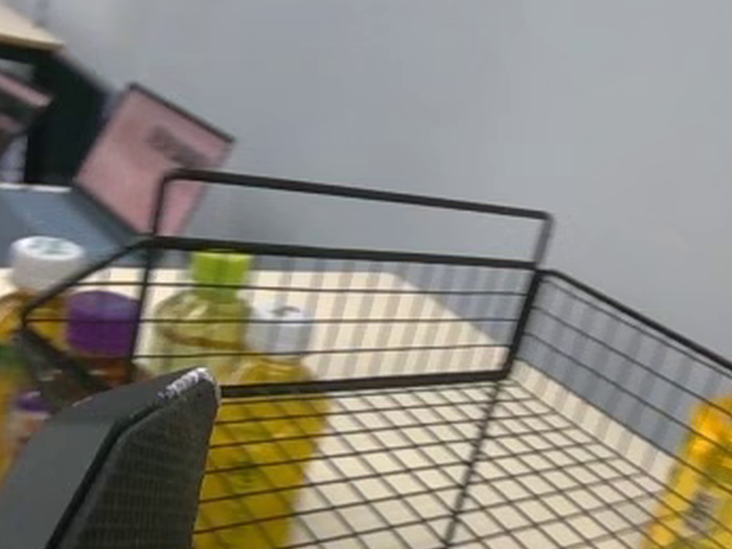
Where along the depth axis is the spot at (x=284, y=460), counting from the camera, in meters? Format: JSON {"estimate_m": 0.372}
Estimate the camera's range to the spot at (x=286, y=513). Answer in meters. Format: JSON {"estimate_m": 0.390}
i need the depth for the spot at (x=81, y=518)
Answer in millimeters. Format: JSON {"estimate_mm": 67}
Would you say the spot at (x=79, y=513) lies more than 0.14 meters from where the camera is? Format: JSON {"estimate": false}
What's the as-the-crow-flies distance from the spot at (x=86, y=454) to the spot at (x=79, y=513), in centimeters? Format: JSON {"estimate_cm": 0.7}
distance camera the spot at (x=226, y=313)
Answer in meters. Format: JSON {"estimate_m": 0.350}
